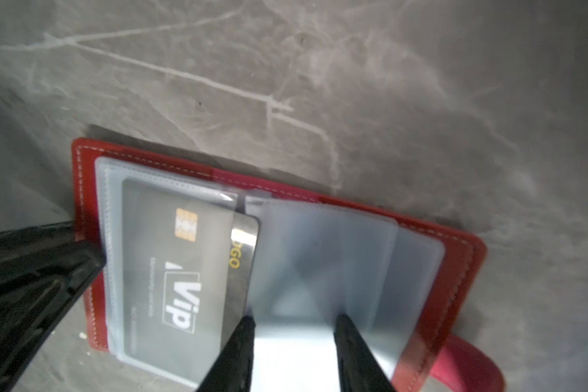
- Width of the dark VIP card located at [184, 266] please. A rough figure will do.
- Probably around 6 cm.
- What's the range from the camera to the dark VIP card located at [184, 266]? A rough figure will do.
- That's 10 cm.
